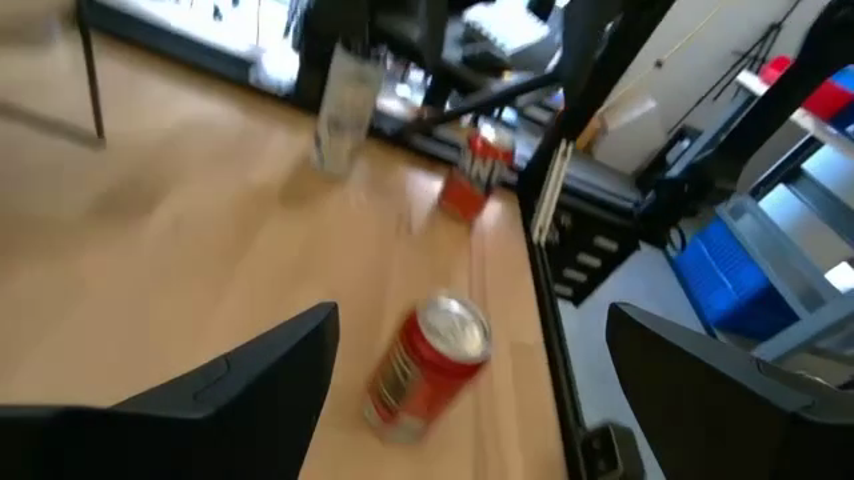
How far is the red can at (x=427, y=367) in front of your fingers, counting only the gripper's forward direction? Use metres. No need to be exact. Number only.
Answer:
0.13
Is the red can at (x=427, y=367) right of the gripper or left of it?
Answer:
left
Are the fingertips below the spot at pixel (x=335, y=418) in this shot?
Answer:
no
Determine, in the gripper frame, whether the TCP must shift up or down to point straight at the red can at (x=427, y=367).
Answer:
down
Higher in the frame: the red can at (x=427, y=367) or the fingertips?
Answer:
the fingertips
